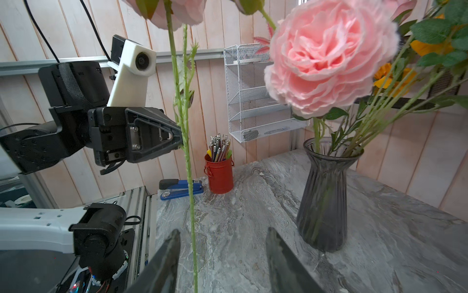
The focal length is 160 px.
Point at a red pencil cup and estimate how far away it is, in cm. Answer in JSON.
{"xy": [218, 170], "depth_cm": 53.8}
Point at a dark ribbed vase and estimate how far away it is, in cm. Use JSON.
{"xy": [320, 221], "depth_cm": 33.3}
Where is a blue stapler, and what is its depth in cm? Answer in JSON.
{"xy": [174, 187], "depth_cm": 56.4}
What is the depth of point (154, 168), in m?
0.66
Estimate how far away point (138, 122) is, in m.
0.20
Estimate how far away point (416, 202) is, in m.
0.45
